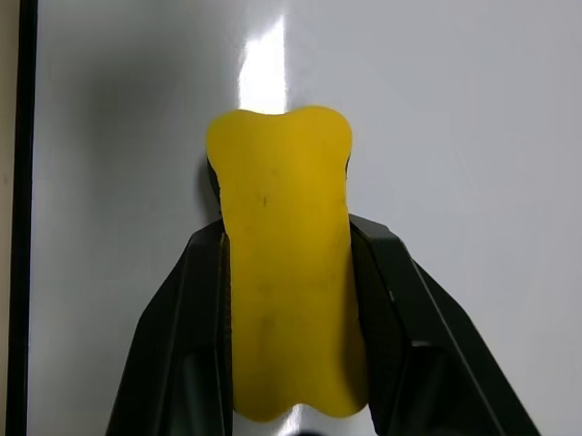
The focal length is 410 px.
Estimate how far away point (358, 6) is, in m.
0.13
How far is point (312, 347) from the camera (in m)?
0.08
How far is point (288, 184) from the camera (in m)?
0.09
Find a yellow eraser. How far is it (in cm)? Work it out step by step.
Position in the image: (282, 260)
Edge pixels: (277, 114), (296, 404)
Span in pixels = sqrt((296 - 277)^2 + (404 - 114)^2) = 291 px
True span: about 6.1 cm
Depth = focal length * true span / span in pixels = 410 * 6.1 / 291 = 8.6 cm
